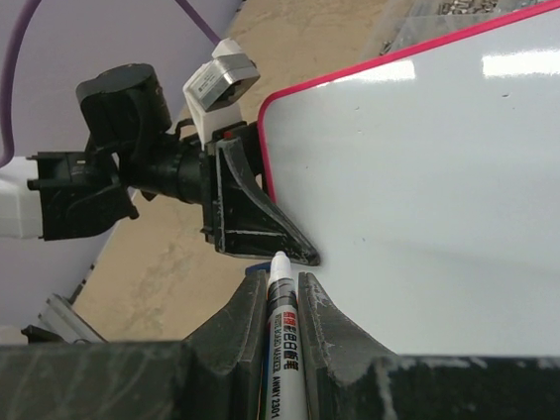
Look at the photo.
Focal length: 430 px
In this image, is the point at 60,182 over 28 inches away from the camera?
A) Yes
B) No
B) No
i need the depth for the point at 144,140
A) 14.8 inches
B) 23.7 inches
A) 14.8 inches
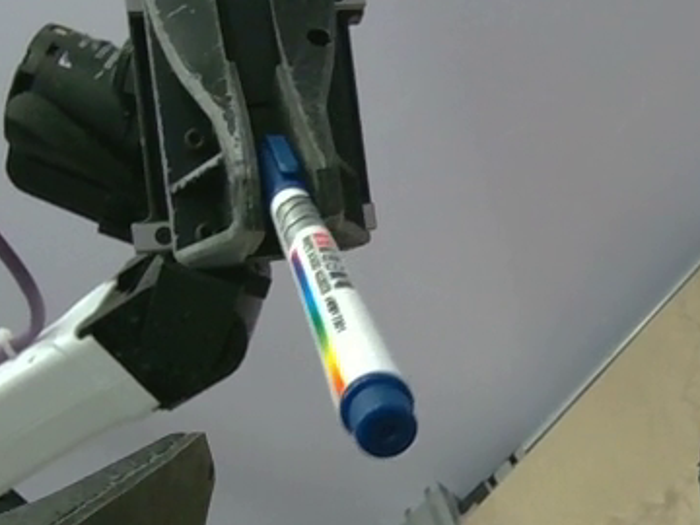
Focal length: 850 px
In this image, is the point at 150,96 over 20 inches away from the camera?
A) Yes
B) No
B) No
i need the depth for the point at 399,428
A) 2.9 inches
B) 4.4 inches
B) 4.4 inches
